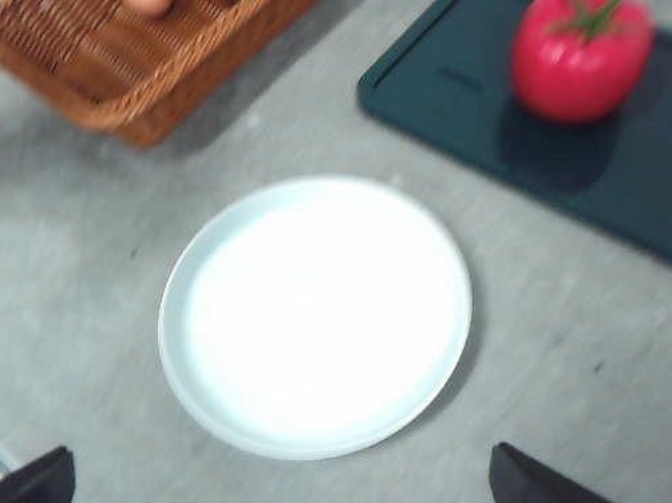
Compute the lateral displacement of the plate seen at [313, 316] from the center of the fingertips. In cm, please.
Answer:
right by 1.9 centimetres
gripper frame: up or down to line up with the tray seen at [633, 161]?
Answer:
up
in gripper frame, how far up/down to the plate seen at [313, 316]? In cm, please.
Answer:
down by 6.1 centimetres
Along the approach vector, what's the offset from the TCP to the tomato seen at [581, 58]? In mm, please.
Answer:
269 millimetres
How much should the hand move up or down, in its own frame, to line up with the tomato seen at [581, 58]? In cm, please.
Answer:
up by 8.6 centimetres
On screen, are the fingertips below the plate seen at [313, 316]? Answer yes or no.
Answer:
yes
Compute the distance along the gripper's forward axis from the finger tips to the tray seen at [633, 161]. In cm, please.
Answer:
27.8 centimetres
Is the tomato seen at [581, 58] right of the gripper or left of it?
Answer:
right
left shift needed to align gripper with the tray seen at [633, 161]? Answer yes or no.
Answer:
no
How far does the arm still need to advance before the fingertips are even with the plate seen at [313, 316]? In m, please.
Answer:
0.243 metres
